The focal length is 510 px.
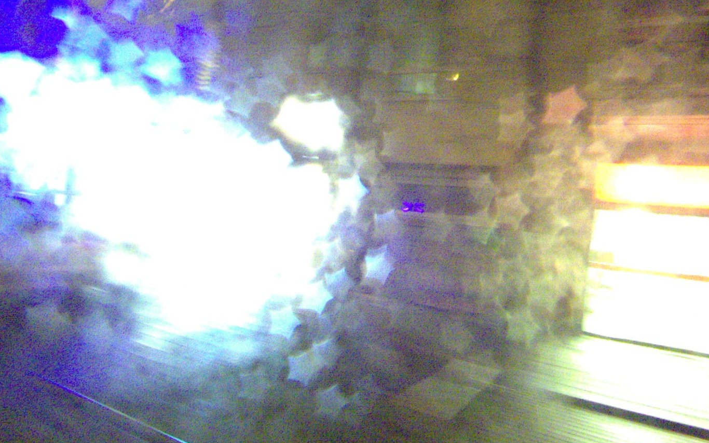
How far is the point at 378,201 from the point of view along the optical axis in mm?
12538

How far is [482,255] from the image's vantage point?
5982 millimetres

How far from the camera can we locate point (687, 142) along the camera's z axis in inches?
343

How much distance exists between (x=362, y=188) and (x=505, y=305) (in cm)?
273

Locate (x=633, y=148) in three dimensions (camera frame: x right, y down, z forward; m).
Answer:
(4.67, -1.18, 9.06)

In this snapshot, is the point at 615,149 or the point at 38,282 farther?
the point at 615,149

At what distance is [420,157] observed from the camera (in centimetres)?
991

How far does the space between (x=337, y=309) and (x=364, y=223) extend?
676 millimetres

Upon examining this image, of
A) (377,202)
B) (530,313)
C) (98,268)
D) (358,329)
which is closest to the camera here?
(530,313)

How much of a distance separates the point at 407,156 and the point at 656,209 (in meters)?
4.29

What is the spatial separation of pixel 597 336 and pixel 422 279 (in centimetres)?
472

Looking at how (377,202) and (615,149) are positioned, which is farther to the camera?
(377,202)

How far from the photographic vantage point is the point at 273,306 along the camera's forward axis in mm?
8310

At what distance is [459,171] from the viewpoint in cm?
953

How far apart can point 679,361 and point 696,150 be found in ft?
10.6

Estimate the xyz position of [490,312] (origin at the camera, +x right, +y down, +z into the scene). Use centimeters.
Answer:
(152, 98, 589)

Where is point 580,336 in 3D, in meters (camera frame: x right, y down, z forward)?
(3.89, 1.93, 9.16)

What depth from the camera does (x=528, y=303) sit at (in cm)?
573

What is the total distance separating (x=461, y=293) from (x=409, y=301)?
64 cm

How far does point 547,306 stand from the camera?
31.0 feet

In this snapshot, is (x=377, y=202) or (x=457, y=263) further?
(x=377, y=202)

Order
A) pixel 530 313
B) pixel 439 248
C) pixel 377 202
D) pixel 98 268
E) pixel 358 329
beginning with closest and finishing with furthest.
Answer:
pixel 530 313 → pixel 439 248 → pixel 358 329 → pixel 98 268 → pixel 377 202

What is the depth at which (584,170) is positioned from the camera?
9381 millimetres
